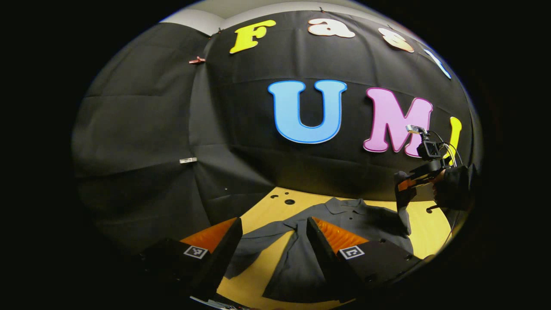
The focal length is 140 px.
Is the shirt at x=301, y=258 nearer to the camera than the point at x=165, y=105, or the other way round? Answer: Pretty sure it's the shirt at x=301, y=258.
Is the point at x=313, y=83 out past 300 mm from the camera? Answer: Yes.
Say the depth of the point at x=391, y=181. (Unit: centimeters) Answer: Approximately 48.5 cm.
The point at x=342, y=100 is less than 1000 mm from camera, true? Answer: Yes.
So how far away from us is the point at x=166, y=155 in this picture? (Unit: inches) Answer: Maybe 20.2 in.
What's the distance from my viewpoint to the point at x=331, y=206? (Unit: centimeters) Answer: Depth: 57.2 cm.
